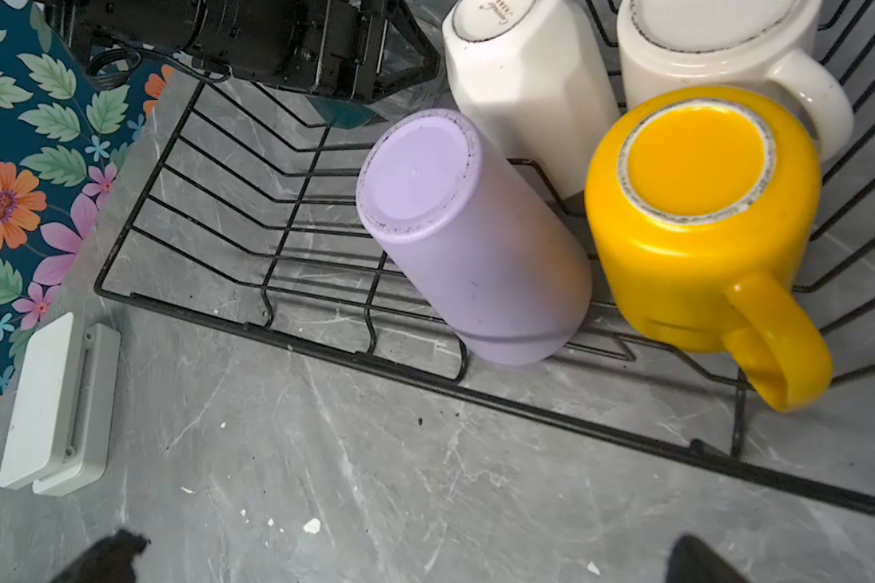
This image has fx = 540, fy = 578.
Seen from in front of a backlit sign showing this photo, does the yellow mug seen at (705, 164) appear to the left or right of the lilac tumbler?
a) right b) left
a)
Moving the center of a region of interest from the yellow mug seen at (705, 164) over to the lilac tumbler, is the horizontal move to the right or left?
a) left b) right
a)
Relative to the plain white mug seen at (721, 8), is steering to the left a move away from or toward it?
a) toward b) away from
b)
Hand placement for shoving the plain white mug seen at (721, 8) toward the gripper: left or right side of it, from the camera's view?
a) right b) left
a)
